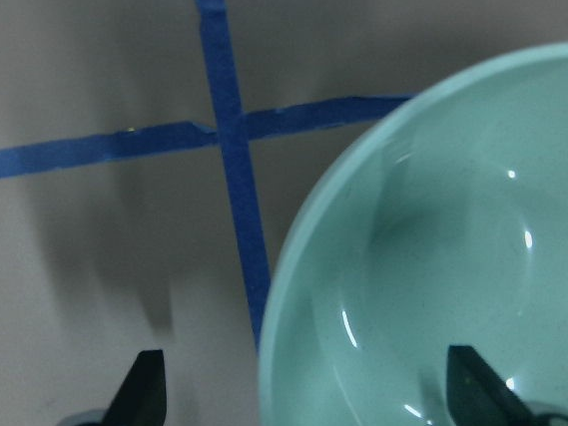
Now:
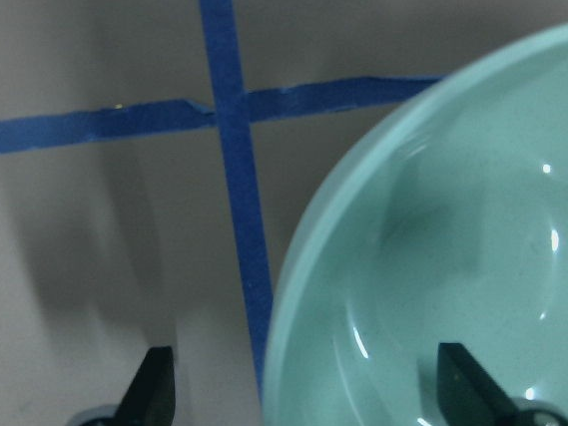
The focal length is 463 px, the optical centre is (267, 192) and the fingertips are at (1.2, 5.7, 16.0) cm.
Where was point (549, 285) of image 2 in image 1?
[527, 283]
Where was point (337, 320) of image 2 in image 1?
[332, 319]
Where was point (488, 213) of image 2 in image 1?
[469, 217]
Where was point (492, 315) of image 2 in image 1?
[478, 312]
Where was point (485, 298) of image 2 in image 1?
[470, 296]
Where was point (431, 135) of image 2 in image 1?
[414, 144]
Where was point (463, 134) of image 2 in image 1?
[443, 142]
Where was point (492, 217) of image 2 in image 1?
[473, 221]
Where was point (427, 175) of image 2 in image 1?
[411, 181]
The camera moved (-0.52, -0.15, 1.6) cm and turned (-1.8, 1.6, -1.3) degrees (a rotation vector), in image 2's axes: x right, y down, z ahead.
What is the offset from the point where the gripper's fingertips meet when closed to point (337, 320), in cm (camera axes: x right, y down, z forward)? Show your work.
Same point in image 1: (332, 319)
Lens distortion: small
Corrected for the turn = (332, 319) rotated by (1.8, -1.6, 1.3) degrees = (316, 304)
Shift in x = 316 - 337 = -21 px
Pixels from centre = 316 - 267 = 49 px
Depth = (focal length · move right - pixels from centre · move ahead) / shift = (463 · (-0.52) - 49 · 1.6) / (-21) = (-240.76 - 78.4) / (-21) = -319.16 / (-21) = 15.2 cm
Right of the camera = (x - centre x) · depth / focal length = (337 - 267) · 15.2 / 463 = 2.3 cm
Down from the camera = (y - centre y) · depth / focal length = (320 - 192) · 15.2 / 463 = 4.2 cm
From the fingertips = (right, down, depth) - fingertips = (2.3, 4.2, 15.2) - (1.2, 5.7, 16.0) = (1.1, -1.5, -0.8) cm
Would closing now pinch that exact spot? maybe
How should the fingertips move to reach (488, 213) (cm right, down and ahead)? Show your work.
Same point in image 1: (469, 217)
Lens distortion: small
Corrected for the turn = (469, 217) rotated by (1.8, -1.6, 1.3) degrees = (453, 207)
Shift in x = 453 - 488 = -35 px
Pixels from centre = 453 - 267 = 186 px
Depth = (focal length · move right - pixels from centre · move ahead) / shift = (463 · (-0.52) - 186 · 1.6) / (-35) = (-240.76 - 297.6) / (-35) = -538.36 / (-35) = 15.4 cm
Right of the camera = (x - centre x) · depth / focal length = (488 - 267) · 15.4 / 463 = 7.4 cm
Down from the camera = (y - centre y) · depth / focal length = (213 - 192) · 15.4 / 463 = 0.7 cm
From the fingertips = (right, down, depth) - fingertips = (7.4, 0.7, 15.4) - (1.2, 5.7, 16.0) = (6.2, -5.0, -0.6) cm
Would closing now pinch that exact spot? no
